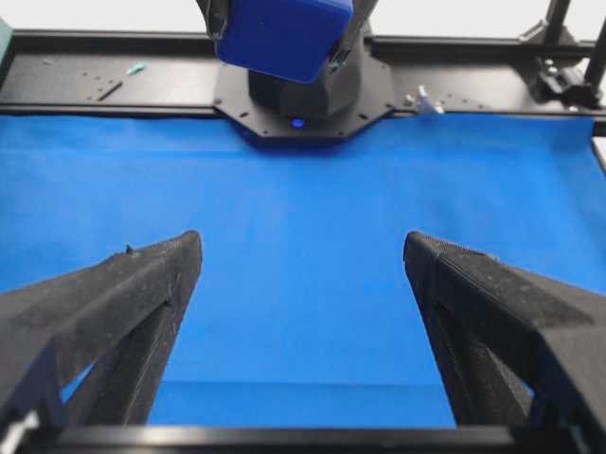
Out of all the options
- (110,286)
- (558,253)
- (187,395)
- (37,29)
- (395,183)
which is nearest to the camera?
(110,286)

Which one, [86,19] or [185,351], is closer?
[185,351]

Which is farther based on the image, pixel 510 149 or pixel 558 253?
pixel 510 149

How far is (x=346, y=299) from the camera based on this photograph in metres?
0.51

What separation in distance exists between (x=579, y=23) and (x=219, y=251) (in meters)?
0.63

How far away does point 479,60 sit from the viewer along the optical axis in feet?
2.57

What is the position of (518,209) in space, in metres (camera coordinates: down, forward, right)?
(-0.013, 0.585, 0.220)

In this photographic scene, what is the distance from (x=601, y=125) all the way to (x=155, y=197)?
49.4 cm

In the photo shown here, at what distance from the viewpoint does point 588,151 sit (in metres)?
0.65

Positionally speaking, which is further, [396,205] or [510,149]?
[510,149]

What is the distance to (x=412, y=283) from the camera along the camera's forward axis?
15.9 centimetres

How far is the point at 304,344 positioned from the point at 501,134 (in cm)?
33.5

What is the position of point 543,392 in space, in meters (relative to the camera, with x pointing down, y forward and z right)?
(0.025, 0.089, 0.037)

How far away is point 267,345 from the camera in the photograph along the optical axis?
0.47 meters

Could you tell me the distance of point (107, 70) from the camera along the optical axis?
762mm

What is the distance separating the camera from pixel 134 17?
2.845 feet

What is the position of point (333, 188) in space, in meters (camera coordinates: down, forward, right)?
(-0.034, 0.603, 0.041)

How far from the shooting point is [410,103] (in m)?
0.70

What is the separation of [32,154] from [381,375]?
429mm

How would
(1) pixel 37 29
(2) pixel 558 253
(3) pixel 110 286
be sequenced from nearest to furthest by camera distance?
1. (3) pixel 110 286
2. (2) pixel 558 253
3. (1) pixel 37 29

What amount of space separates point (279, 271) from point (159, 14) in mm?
522

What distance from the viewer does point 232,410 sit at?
0.43 metres

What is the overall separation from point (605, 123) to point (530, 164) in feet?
0.38
